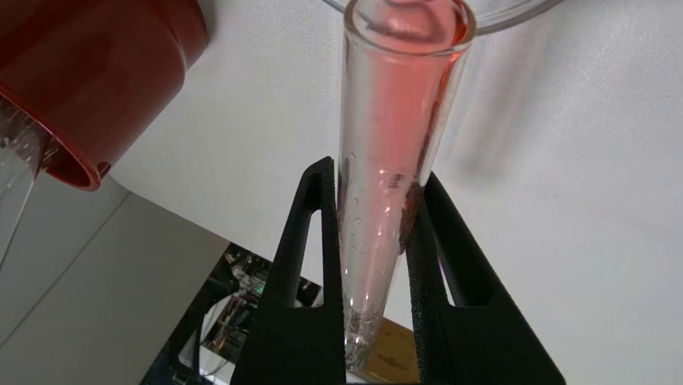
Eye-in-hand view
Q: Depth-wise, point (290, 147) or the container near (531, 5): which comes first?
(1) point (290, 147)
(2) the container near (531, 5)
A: (2) the container near (531, 5)
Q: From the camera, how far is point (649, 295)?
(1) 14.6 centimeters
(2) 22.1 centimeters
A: (2) 22.1 centimeters
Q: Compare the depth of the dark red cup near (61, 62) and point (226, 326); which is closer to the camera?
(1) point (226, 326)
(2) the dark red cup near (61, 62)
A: (2) the dark red cup near (61, 62)
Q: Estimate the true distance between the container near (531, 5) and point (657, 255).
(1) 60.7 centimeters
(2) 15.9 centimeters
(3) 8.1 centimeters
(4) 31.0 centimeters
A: (2) 15.9 centimeters
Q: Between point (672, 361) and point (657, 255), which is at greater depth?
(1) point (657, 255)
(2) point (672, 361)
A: (2) point (672, 361)
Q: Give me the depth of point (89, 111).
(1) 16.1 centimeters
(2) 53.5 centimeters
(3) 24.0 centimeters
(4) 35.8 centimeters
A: (1) 16.1 centimeters
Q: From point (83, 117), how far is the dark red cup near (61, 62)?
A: 2.0 centimeters
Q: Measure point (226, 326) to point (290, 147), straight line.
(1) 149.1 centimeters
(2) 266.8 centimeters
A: (2) 266.8 centimeters
